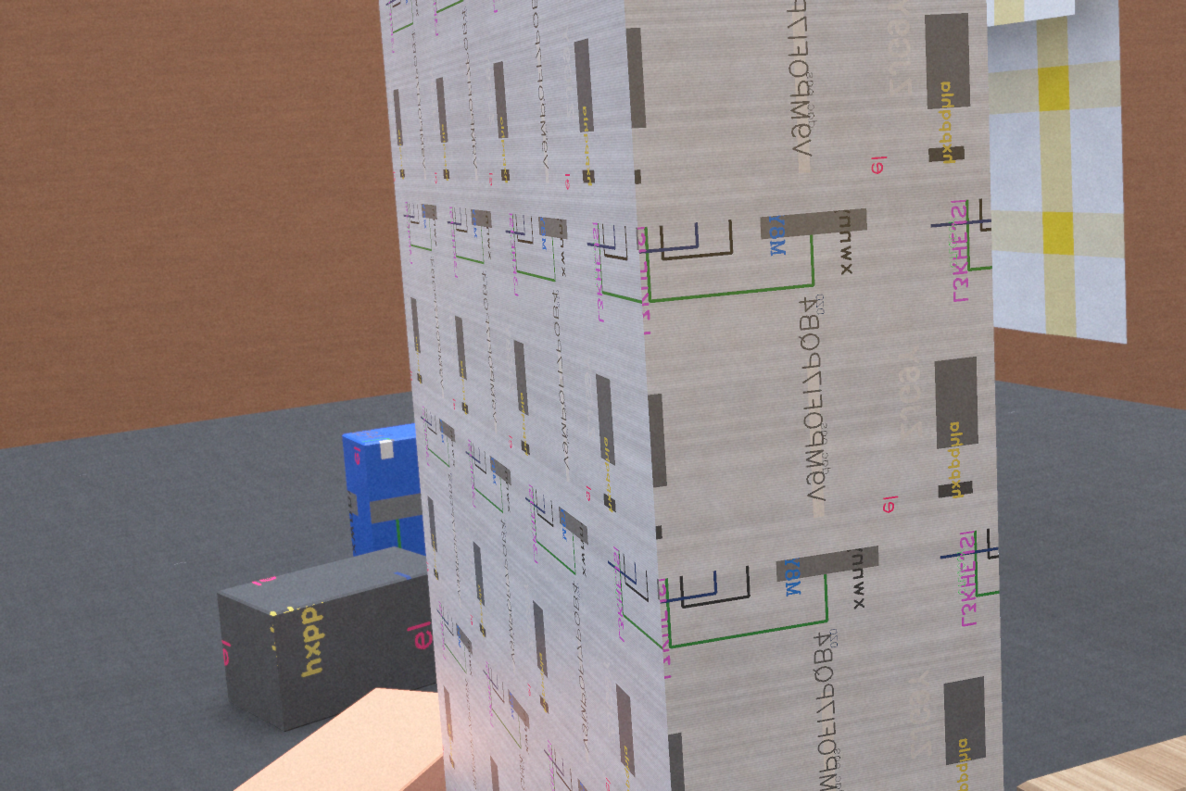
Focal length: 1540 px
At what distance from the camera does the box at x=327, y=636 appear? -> The distance between the camera and the box at x=327, y=636 comes out to 54 cm.
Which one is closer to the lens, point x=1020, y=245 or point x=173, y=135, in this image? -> Comparing how far point x=1020, y=245 and point x=173, y=135 are from the camera, the nearer is point x=1020, y=245.
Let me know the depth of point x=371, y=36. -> The distance between the camera and point x=371, y=36 comes out to 342 cm.
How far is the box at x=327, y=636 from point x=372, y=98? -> The straight-line distance between the box at x=327, y=636 and point x=372, y=98 is 302 cm.
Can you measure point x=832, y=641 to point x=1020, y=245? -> The direct distance between point x=832, y=641 and point x=1020, y=245 works out to 33 cm.
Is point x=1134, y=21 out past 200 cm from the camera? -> Yep.
